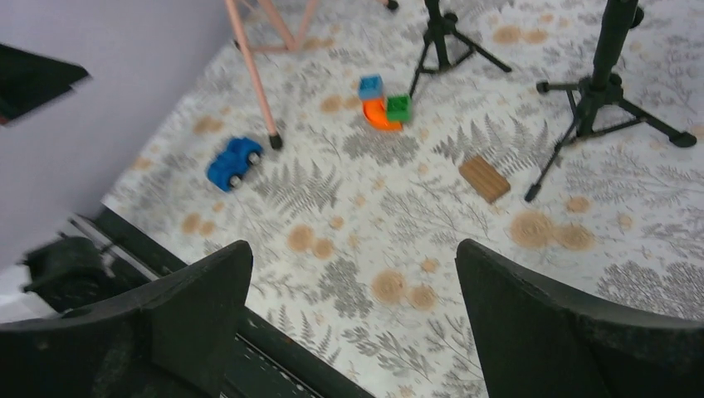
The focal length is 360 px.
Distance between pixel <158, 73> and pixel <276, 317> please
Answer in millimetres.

609

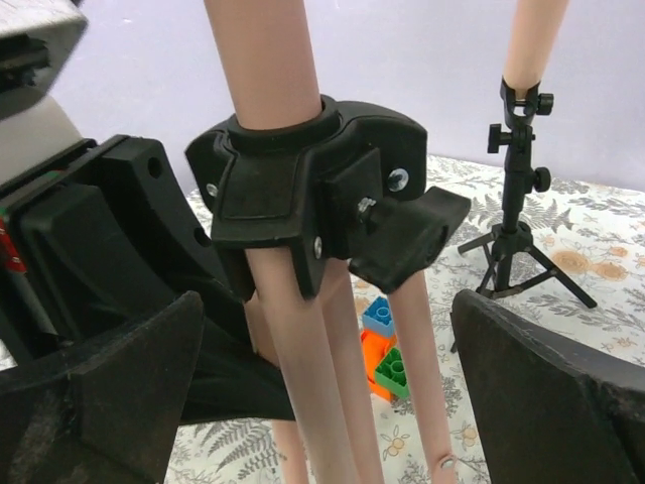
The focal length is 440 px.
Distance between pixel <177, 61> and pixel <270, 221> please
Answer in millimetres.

754

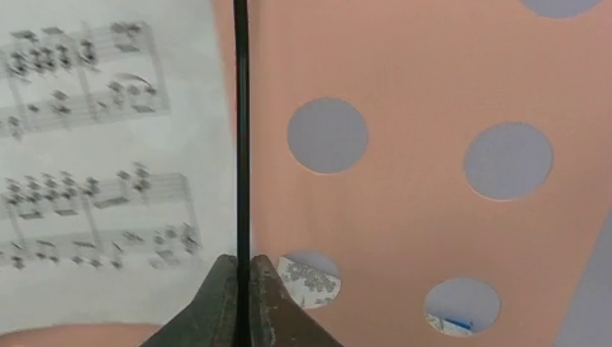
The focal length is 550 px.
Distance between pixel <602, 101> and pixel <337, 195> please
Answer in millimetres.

64

